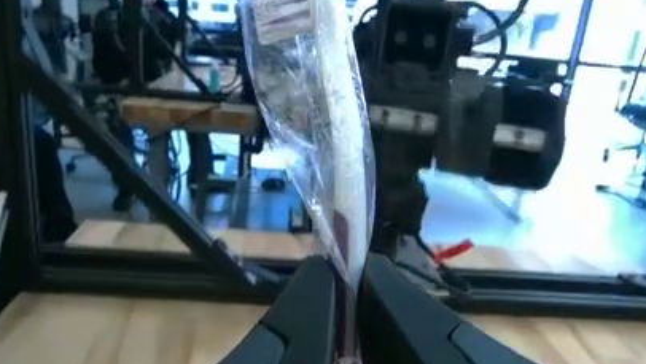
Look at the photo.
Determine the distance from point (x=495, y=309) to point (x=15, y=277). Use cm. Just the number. 48.5
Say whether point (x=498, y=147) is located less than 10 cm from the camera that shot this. No.
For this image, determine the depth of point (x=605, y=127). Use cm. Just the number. 432.8
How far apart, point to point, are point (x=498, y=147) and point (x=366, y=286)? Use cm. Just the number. 25.8
